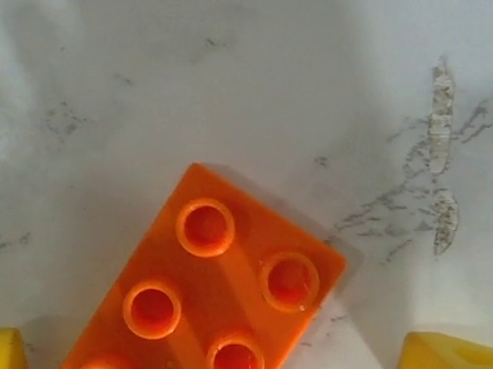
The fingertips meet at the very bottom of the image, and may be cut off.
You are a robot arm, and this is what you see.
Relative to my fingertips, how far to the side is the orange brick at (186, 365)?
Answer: Left: 5 mm.
